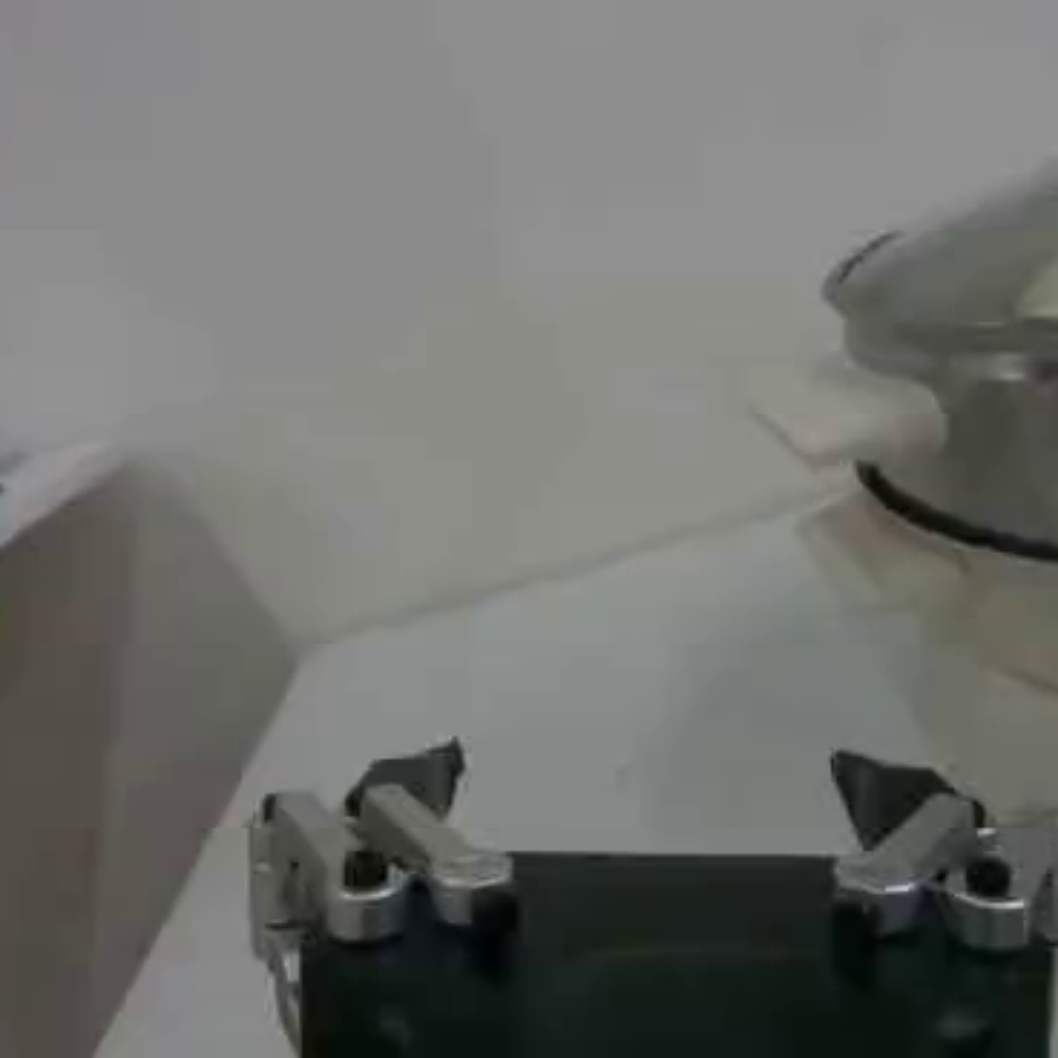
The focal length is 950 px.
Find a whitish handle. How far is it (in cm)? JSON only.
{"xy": [849, 412], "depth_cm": 30.3}
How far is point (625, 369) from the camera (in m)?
0.704
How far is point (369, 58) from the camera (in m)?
0.627
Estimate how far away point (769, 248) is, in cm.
67.2
